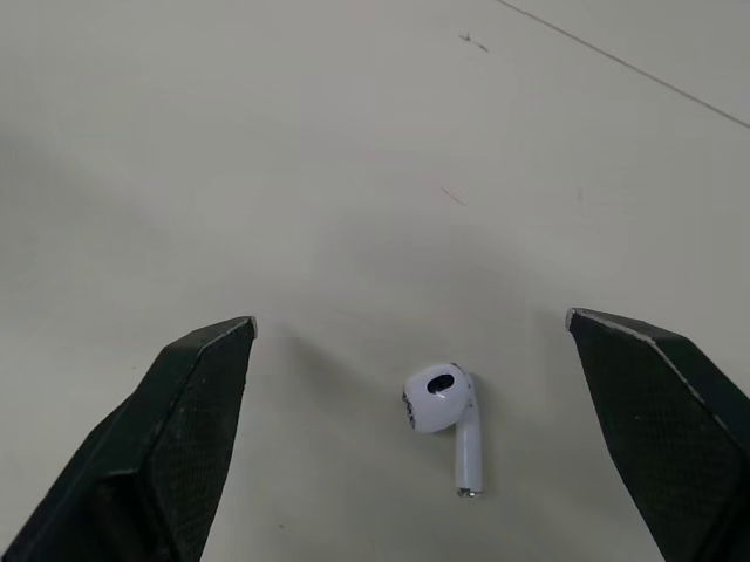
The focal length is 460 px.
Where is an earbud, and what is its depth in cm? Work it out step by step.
Position in the image: (438, 395)
Edges: (430, 368), (474, 495)
Apparent size = sqrt((474 - 430)^2 + (495 - 368)^2) = 134 px
Actual size: about 3.1 cm
Distance from the camera = focal length * actual size / apparent size = 460 * 3.1 / 134 = 10.6 cm
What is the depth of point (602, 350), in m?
0.089
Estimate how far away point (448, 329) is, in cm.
12.1
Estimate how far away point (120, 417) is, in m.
0.061
